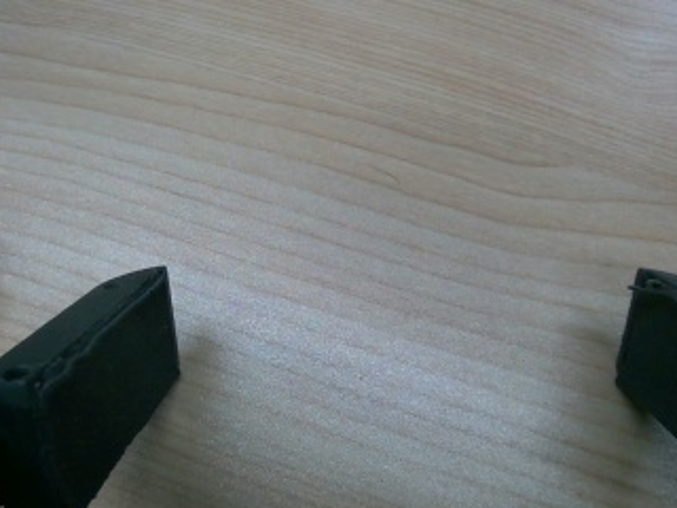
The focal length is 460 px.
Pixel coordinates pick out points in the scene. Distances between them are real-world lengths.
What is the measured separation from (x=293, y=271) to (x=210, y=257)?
2.0cm

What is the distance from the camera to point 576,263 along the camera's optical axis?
104 millimetres

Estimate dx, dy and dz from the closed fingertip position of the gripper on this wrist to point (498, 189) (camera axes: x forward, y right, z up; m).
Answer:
(0.002, 0.027, 0.023)

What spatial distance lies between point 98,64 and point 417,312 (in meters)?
0.119

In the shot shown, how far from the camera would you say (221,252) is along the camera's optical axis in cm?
10.9

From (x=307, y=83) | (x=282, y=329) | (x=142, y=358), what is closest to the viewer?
(x=142, y=358)

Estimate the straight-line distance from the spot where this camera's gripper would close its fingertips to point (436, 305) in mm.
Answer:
15

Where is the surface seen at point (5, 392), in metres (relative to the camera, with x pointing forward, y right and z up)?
(0.053, -0.038, -0.016)

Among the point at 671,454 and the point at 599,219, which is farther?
the point at 599,219

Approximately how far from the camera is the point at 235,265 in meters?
0.107

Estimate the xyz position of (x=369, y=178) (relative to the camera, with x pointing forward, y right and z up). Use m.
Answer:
(0.117, 0.008, 0.019)

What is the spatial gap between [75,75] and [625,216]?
0.156m

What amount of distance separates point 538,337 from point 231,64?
0.112 metres

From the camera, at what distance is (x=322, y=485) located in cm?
8.6

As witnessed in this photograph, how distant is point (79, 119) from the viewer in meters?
0.129

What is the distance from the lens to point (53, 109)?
5.18 inches

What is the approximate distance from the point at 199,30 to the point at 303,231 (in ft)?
0.264

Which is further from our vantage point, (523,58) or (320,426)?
(523,58)

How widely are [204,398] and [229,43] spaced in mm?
105

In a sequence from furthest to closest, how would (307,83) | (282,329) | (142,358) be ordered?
1. (307,83)
2. (282,329)
3. (142,358)

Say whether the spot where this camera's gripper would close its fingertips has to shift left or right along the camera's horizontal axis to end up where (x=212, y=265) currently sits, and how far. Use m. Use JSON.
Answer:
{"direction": "left", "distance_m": 0.042}

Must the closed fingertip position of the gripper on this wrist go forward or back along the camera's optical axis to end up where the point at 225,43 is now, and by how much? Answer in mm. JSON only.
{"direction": "forward", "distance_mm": 29}

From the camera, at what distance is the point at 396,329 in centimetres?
9.9

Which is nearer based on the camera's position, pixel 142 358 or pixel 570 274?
pixel 142 358

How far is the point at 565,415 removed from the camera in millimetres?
90

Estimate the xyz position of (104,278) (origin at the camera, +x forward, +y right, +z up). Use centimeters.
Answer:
(10.8, -5.4, -0.6)

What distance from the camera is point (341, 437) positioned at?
0.295 feet
